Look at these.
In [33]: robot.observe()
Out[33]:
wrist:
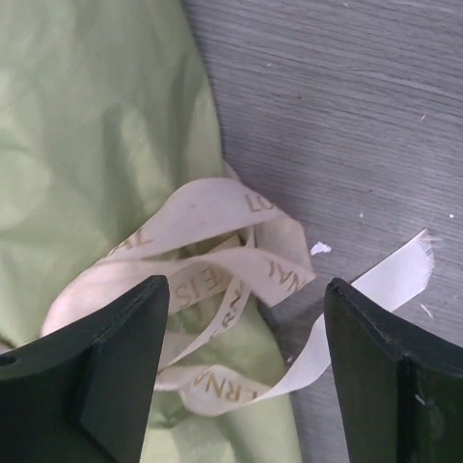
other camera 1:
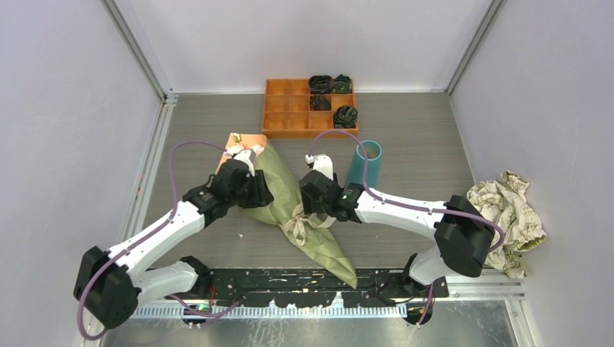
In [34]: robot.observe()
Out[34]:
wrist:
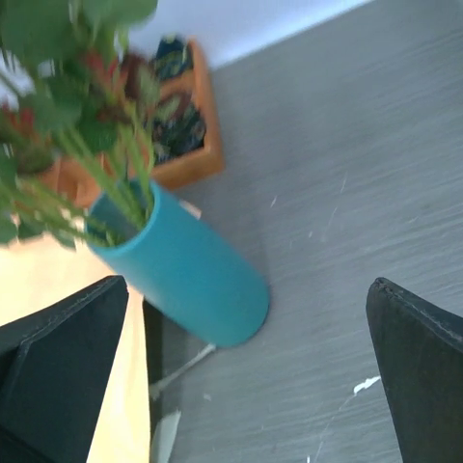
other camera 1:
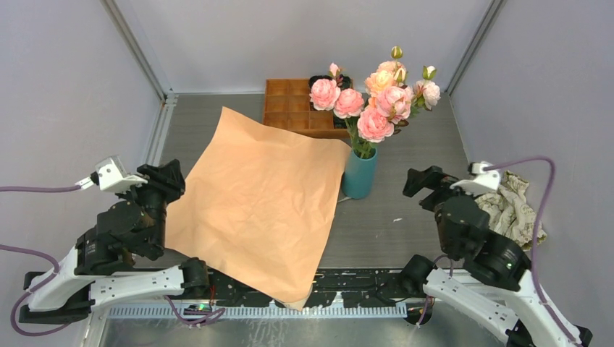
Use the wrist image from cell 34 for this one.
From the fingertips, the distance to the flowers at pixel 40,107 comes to 17.1cm.
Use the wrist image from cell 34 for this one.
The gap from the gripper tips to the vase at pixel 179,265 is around 19.2cm.
